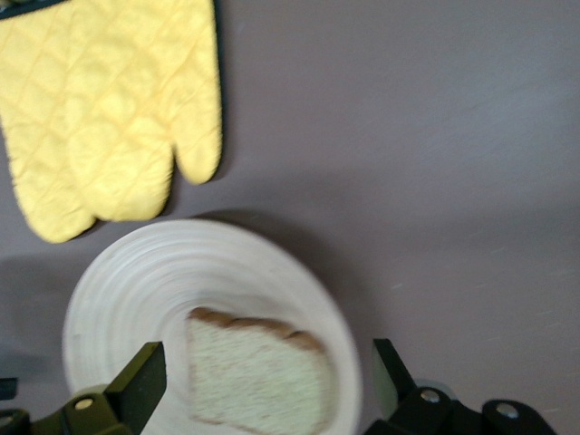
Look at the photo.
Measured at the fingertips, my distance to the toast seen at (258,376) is 0.198 metres.
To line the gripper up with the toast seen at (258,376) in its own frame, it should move 0.020 metres left and 0.112 metres down.
